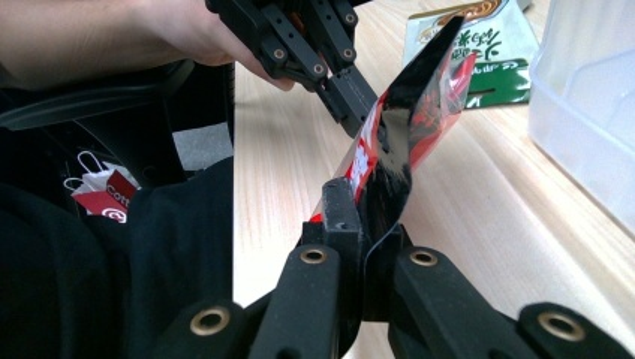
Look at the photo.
### Ranking the spot at (x=108, y=59) and the spot at (x=171, y=301) by distance from the camera, which comes out farther?
The spot at (x=108, y=59)

### Compared to the spot at (x=303, y=56), how much farther from the lens is the spot at (x=211, y=240) in centimeters?
Roughly 11.3 centimetres

### Quick check: how far is the spot at (x=171, y=301) from the spot at (x=108, y=59) in centimeters?
Roughly 23.3 centimetres

### Looking at this photo, would you say the spot at (x=77, y=190) is nearer to the camera than the spot at (x=223, y=32)? (Y/N)
N

### What distance is the spot at (x=569, y=132) from the camera at in centimeters?
Roughly 16.9 centimetres

### Between the spot at (x=77, y=190) and the spot at (x=223, y=32), what's the distance in centimeters?
Roughly 105.1 centimetres

